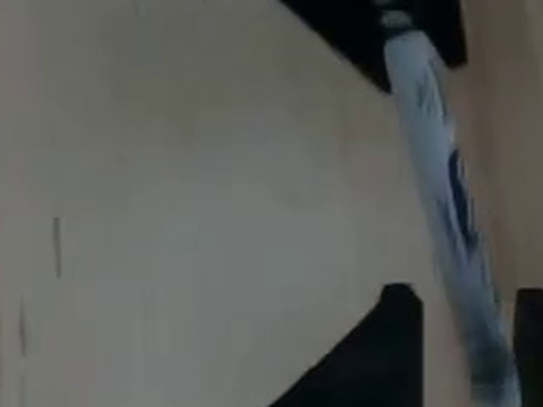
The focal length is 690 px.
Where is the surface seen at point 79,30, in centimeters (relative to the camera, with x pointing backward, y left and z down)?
(-18.3, 4.6, -4.3)

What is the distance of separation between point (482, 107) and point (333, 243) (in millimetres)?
45

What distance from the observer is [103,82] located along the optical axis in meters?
0.18

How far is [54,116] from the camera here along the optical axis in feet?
0.60

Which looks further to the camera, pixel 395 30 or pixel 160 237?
pixel 160 237

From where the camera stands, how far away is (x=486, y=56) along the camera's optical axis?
149 mm

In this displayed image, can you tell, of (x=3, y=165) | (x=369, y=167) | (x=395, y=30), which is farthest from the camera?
(x=3, y=165)

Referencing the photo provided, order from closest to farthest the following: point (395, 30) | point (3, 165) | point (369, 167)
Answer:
point (395, 30) → point (369, 167) → point (3, 165)

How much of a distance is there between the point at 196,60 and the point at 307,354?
0.243 feet

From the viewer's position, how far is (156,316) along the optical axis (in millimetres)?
168

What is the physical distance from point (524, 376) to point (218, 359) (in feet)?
0.28

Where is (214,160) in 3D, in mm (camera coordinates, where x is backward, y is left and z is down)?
(-168, 12, -10)

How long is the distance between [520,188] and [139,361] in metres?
0.10

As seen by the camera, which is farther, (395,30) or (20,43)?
(20,43)

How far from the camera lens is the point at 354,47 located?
0.376 feet

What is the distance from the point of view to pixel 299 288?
0.16 metres

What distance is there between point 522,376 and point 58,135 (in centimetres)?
13.0

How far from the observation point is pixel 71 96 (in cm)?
18.2

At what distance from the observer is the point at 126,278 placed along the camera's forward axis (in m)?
0.17

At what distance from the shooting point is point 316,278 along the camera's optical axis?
0.513 ft

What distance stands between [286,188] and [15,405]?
0.267 feet

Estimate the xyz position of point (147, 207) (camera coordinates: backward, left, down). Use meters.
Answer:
(-0.172, 0.028, 0.001)
